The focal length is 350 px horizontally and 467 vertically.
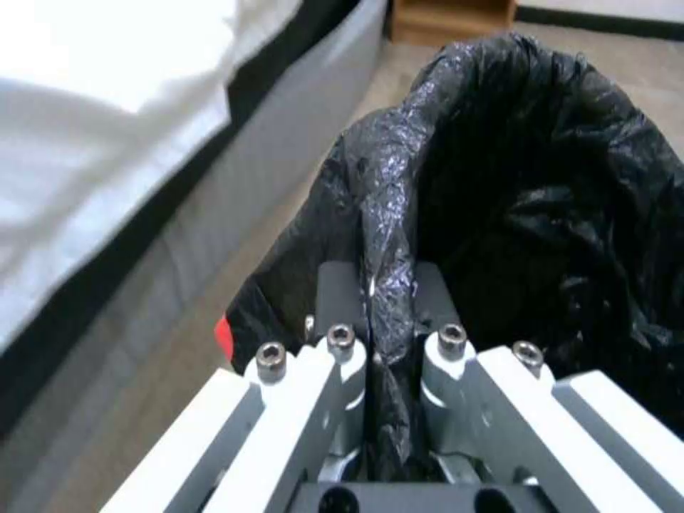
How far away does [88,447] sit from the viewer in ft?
1.582

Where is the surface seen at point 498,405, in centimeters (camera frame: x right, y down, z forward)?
(3.2, 2.3, 7.2)

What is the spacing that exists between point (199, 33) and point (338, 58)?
0.514 meters

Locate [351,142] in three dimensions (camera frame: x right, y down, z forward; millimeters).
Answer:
(3, -33, 133)

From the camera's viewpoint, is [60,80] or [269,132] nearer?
[60,80]

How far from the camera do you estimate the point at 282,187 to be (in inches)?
29.78

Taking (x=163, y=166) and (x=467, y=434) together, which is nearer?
(x=467, y=434)

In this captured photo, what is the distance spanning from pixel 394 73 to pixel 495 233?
3.397ft

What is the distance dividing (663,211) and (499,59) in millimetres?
110

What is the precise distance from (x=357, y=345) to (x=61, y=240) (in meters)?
0.292

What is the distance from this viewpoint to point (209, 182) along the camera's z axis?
1.826 feet

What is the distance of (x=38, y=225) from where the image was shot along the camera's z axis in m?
0.251

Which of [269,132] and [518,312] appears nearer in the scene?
[518,312]

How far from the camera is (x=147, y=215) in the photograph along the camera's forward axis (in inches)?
16.01

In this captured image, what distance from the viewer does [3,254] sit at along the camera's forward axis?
23.4 centimetres

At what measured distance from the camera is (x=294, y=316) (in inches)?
6.63

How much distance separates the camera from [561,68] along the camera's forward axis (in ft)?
0.541
